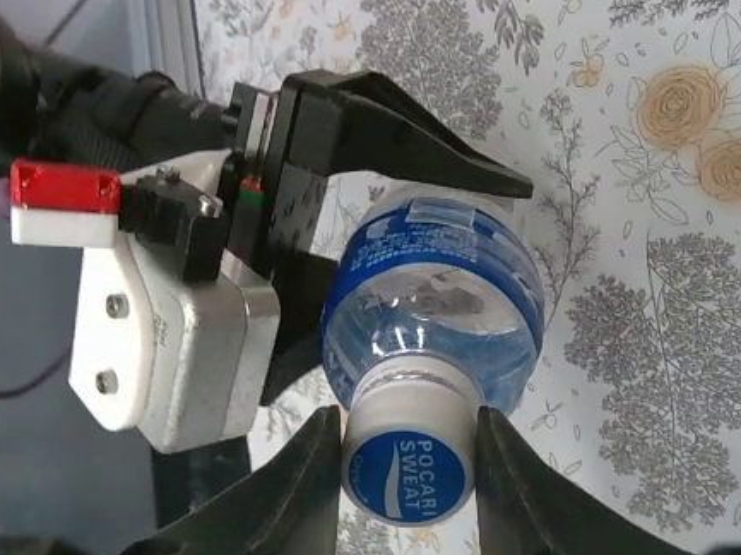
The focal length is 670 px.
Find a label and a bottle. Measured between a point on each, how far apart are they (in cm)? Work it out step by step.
Label: pixel (408, 478), depth ≈ 13.6 cm
Bottle: pixel (435, 304), depth ≈ 16.5 cm
Gap across the image ≈ 3.7 cm
Depth gap = 16.5 − 13.6 = 2.9 cm
Straight-line distance = √(gap across the image² + depth gap²) = √(3.7² + 2.9²) = 4.7 cm
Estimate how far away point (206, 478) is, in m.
0.507
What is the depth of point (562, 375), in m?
0.335
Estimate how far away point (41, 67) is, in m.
0.199
